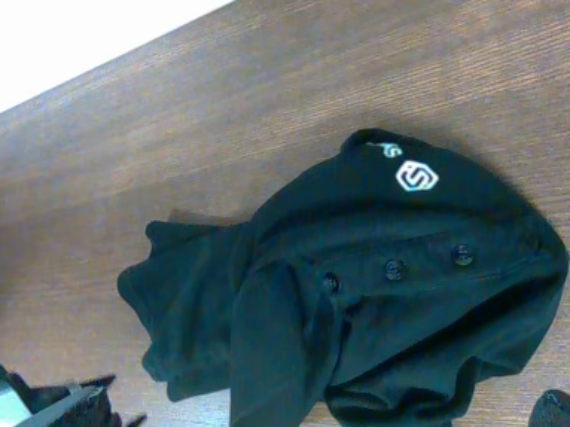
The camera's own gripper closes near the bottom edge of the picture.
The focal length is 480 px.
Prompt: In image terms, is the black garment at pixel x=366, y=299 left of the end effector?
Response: No.

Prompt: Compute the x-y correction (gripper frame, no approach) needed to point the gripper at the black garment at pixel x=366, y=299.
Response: Right: 2.7 cm, then down: 9.1 cm.

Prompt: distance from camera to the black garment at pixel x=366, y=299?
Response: Around 30.3 cm.

